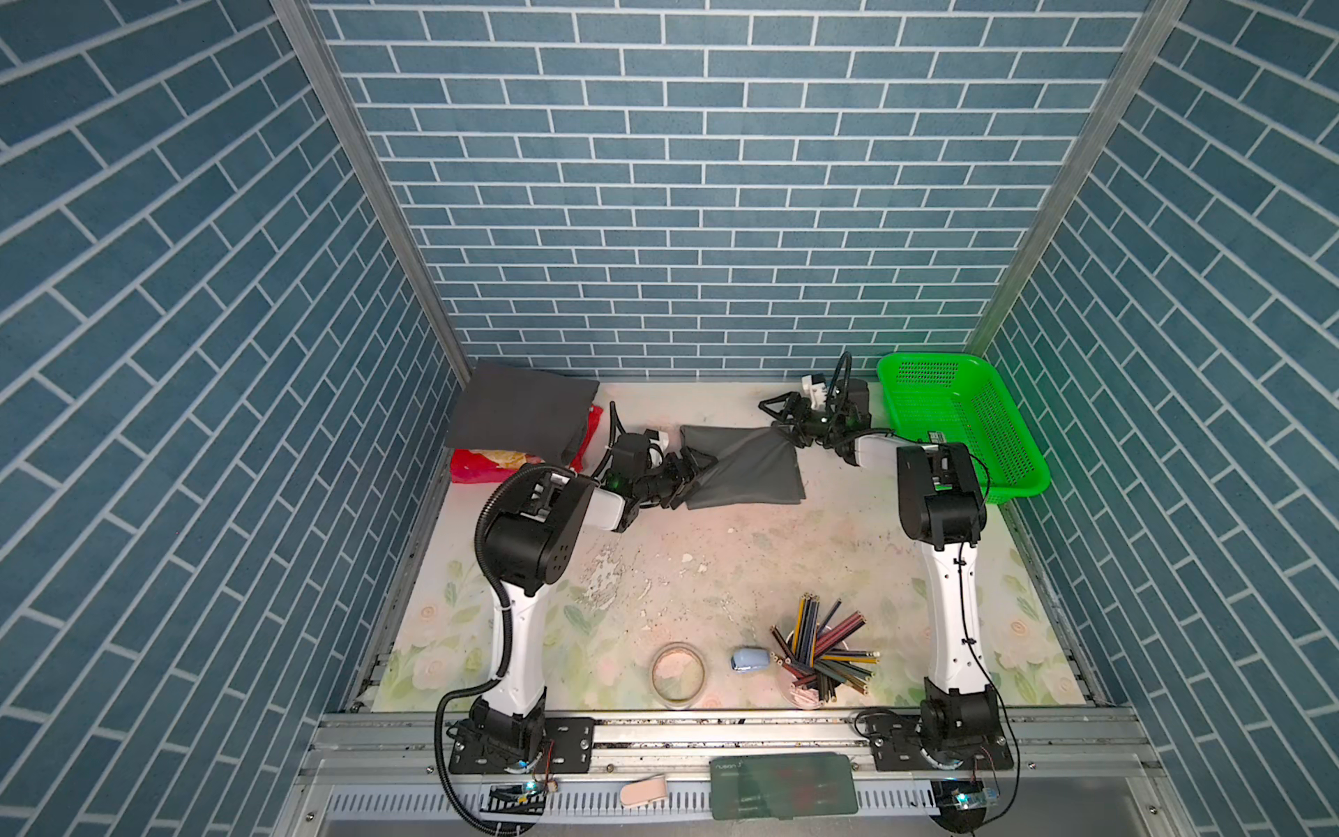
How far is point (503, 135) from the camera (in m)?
0.845
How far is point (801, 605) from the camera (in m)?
0.727
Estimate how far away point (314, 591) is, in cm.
76.0
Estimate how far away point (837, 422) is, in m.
0.954
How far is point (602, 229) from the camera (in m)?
0.976
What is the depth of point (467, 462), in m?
1.000
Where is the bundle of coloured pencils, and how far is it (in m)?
(814, 651), 0.760 m
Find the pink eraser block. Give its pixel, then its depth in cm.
(651, 788), 70.1 cm
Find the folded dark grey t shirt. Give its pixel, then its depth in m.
(507, 406), 1.006 m
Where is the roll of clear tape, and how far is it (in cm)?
(678, 675), 81.7 cm
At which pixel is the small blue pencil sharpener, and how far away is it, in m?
(743, 660), 0.793 m
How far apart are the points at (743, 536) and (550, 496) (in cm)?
45.4
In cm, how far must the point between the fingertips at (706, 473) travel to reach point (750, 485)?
9.2
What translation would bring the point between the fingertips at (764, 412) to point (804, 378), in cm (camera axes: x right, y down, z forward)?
8.3, -7.2, -0.9
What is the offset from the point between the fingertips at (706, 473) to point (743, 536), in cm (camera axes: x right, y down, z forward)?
6.8, 11.8, -3.4
